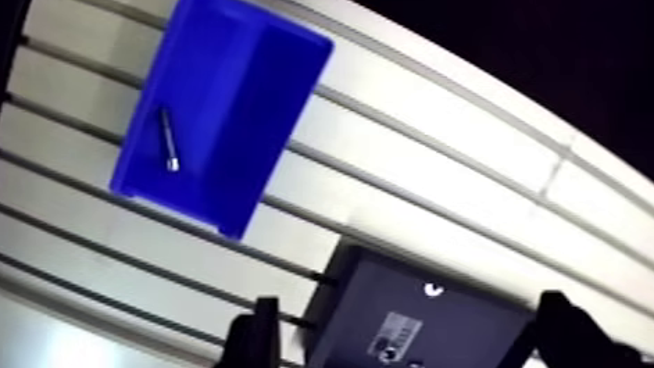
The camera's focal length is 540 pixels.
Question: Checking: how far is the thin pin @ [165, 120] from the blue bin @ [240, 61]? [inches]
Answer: Roughly 2.9 inches.

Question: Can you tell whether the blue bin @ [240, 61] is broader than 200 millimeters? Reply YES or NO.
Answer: NO

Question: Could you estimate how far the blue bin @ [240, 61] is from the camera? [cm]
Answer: 38.4 centimeters or so.

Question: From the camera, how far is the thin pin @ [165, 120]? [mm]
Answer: 390 millimeters.

